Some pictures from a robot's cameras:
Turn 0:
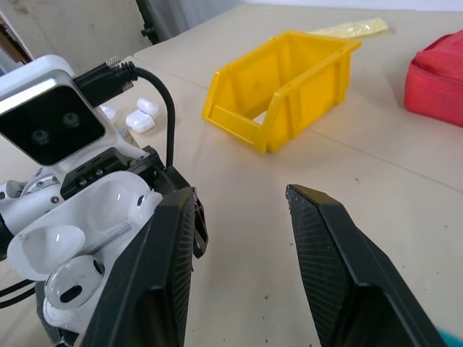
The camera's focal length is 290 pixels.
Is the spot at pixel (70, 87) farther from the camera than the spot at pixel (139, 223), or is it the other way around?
The spot at pixel (70, 87)
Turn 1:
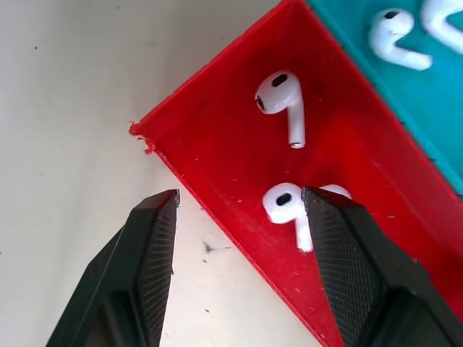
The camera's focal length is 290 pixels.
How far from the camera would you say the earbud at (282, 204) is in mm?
125mm
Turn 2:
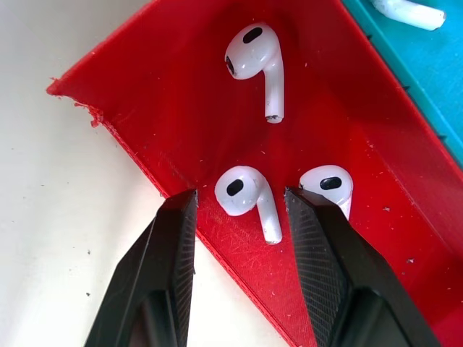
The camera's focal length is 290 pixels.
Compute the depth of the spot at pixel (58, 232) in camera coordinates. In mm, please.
121mm
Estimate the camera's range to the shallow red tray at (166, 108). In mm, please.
110mm
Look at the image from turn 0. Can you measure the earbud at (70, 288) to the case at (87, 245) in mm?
17mm
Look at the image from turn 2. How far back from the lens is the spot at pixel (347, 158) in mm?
114mm
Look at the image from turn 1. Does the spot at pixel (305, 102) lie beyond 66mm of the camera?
Yes
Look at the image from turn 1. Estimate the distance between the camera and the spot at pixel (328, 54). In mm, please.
105mm
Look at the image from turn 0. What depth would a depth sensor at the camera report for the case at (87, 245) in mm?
112mm
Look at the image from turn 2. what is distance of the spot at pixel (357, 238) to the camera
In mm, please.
65mm
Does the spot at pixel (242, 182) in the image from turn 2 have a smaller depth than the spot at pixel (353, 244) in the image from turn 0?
No
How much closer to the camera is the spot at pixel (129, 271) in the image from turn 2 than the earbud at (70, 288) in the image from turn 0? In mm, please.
40mm
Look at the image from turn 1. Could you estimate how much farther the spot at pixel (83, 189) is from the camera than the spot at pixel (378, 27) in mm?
24mm
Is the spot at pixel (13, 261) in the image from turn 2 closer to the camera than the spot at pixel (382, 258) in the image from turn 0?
No
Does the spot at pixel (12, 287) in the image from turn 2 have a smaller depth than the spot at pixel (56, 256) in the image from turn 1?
Yes
